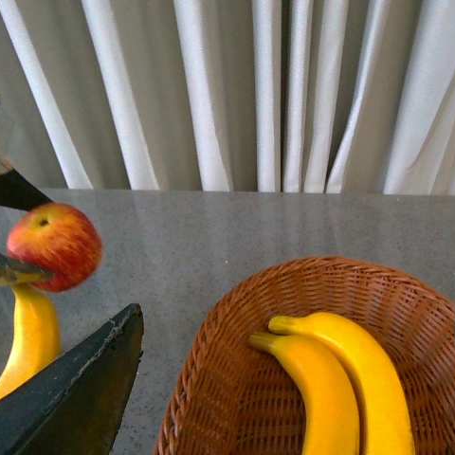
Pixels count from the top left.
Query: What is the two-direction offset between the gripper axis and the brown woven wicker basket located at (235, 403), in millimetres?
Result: 35 left / 206 down
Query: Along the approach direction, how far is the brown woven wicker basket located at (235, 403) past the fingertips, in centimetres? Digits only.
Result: 12.1
